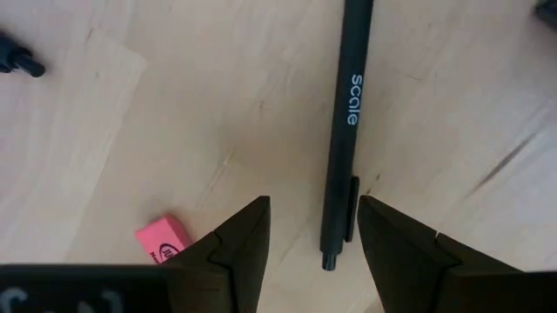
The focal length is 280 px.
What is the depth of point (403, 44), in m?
0.11
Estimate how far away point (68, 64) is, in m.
0.12
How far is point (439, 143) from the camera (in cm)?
11.7
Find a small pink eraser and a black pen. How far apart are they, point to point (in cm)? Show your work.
Small pink eraser: at (163, 237), depth ≈ 13.2 cm
Black pen: at (341, 189), depth ≈ 11.8 cm
Offset in the image plane ≈ 8.4 cm
Depth offset = 13.2 - 11.8 = 1.4 cm
Total distance = √(offset in the image plane² + depth offset²) = √(8.4² + 1.4²) = 8.5 cm
